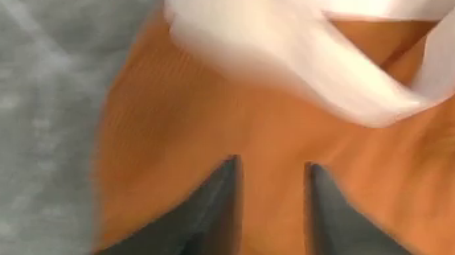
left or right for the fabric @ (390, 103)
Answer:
Right
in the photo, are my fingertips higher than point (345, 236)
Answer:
Yes
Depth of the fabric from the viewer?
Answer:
26.2 centimeters
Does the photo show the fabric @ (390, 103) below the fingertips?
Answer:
No
